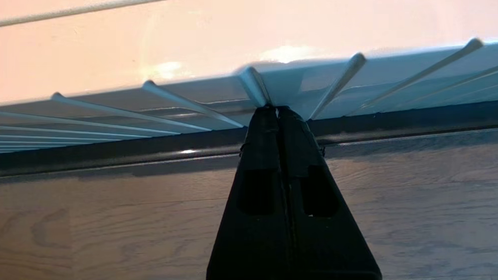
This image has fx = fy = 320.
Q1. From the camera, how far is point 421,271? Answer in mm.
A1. 466 millimetres.

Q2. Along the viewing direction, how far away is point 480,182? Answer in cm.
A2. 46.0 centimetres.

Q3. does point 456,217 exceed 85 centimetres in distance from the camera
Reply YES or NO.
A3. NO.

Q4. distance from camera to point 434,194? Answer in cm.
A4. 46.6 centimetres.

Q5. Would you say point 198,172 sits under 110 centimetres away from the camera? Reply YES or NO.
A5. YES.

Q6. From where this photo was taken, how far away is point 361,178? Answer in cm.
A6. 47.8 centimetres.

